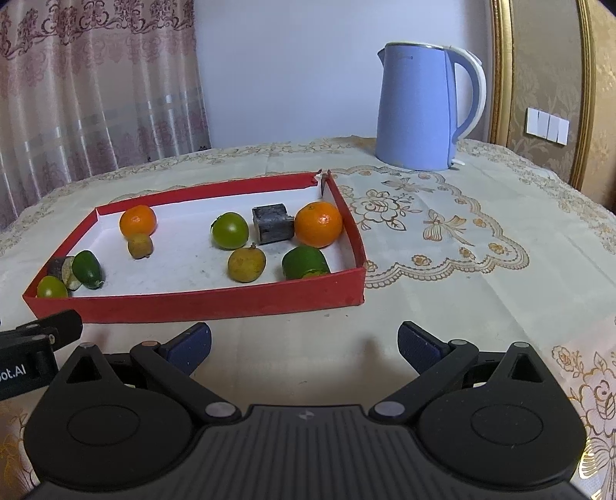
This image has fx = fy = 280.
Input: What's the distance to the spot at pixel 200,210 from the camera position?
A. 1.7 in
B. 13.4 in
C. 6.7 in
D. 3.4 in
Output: B
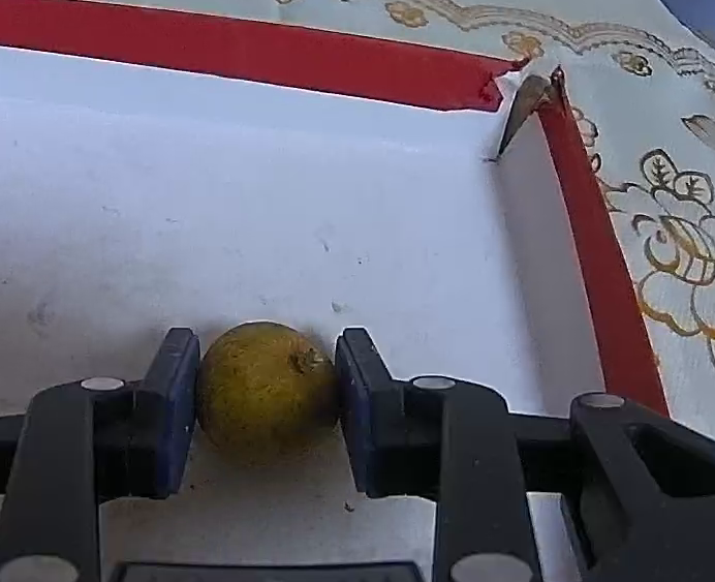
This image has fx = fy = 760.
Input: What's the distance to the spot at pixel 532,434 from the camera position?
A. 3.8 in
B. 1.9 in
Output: A
